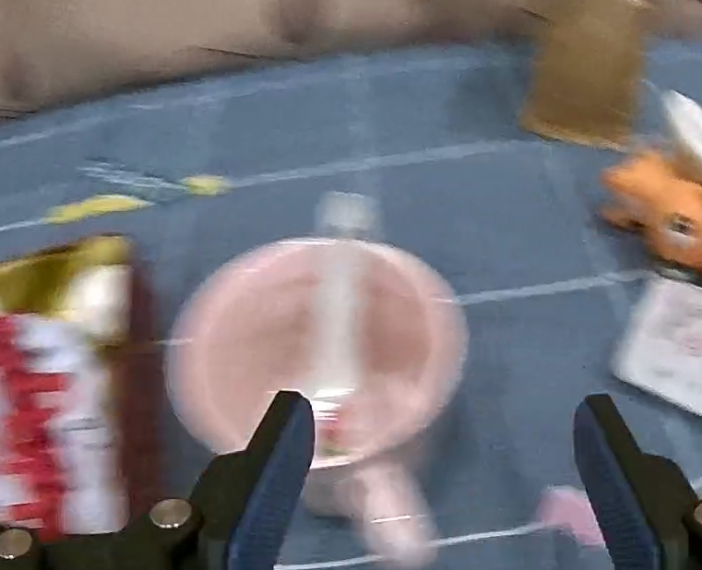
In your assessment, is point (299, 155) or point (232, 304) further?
point (299, 155)

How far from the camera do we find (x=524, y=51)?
1.504 ft

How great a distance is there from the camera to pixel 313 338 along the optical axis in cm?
23.3

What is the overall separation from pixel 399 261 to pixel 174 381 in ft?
0.470

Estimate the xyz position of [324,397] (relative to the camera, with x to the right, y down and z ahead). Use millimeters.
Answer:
(-12, 47, 234)

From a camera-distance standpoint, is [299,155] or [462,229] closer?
[462,229]

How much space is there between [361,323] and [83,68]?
411 mm

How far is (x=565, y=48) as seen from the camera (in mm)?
322

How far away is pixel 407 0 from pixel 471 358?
340 mm

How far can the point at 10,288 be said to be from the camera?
0.294m

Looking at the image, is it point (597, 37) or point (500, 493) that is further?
point (597, 37)

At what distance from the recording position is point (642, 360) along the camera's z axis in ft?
0.784

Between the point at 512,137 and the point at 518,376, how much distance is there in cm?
19.5

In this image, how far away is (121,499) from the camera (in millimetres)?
213

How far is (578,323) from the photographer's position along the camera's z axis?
27.0cm

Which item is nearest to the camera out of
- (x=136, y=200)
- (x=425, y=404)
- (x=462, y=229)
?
(x=425, y=404)

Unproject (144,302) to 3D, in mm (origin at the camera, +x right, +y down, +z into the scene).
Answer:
(-111, 11, 290)

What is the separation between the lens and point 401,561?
6.10 inches

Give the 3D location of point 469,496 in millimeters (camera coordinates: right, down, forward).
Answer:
(47, 89, 221)

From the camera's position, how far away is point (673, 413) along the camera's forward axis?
0.227 metres

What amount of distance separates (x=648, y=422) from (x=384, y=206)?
0.199 meters

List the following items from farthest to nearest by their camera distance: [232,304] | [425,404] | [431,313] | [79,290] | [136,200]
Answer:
1. [136,200]
2. [79,290]
3. [232,304]
4. [431,313]
5. [425,404]

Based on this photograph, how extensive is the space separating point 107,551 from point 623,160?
376mm
